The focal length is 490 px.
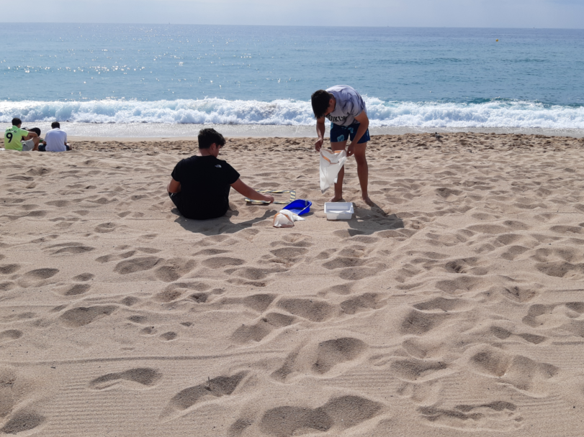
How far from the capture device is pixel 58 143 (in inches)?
351

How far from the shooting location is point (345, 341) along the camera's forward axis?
2.69 m

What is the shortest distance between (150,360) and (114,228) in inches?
87.0

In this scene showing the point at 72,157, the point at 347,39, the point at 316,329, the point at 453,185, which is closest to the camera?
the point at 316,329

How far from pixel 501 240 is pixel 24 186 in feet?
16.7

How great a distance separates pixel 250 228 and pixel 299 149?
502 cm

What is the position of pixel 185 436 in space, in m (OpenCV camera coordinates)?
(-0.45, 0.92, 2.05)

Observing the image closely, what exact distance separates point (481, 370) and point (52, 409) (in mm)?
2065

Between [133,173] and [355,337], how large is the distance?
4.64 m

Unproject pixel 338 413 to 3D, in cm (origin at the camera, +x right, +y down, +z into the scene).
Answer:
(21, 88, 218)

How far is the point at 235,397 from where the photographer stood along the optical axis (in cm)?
228

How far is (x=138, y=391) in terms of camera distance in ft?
7.62

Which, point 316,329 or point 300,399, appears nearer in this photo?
point 300,399

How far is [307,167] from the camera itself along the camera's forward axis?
7098mm

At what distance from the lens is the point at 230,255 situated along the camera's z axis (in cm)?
384

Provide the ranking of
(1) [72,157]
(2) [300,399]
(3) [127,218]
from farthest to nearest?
1. (1) [72,157]
2. (3) [127,218]
3. (2) [300,399]

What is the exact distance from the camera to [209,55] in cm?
4109

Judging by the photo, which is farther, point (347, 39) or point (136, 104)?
point (347, 39)

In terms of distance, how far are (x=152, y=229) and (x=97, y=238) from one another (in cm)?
49

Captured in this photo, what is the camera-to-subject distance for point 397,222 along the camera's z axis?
4.65 meters

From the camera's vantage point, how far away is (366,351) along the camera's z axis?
2614 mm

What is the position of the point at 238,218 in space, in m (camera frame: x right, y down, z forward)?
(-0.53, 0.00, 4.84)

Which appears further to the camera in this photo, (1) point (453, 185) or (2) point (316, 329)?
(1) point (453, 185)
